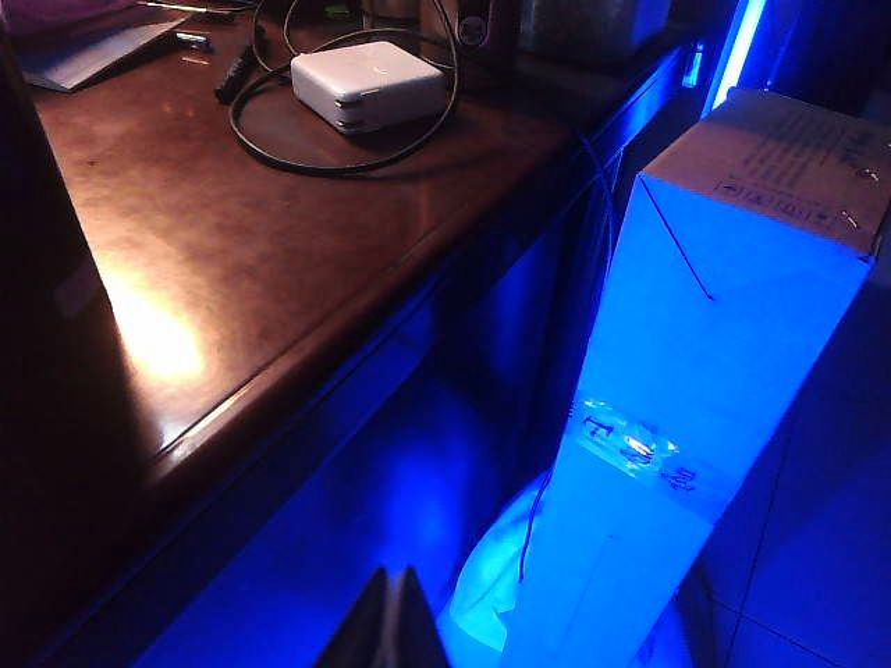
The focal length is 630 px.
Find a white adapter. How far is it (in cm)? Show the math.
Position in the image: (369, 86)
Edge pixels: (299, 99), (443, 74)
Size in pixels = √((443 − 299)² + (99 − 74)²) = 146 px
Real size ≈ 9.9 cm
Distance = focal length × real size ÷ size in pixels = 630 × 9.9 ÷ 146 = 42.7 cm
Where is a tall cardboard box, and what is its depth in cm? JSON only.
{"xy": [746, 249], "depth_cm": 31.1}
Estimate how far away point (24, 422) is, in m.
0.23
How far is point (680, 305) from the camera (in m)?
0.35
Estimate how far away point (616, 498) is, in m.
0.47
